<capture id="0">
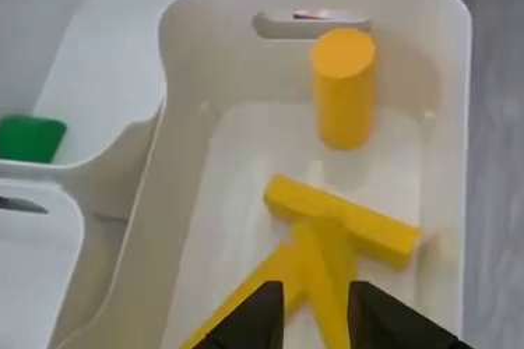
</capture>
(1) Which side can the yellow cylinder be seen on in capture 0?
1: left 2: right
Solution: 2: right
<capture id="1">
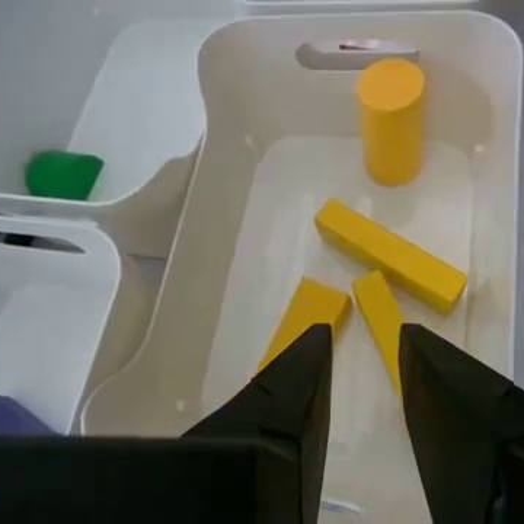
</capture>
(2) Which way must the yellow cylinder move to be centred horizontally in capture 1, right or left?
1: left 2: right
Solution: 1: left
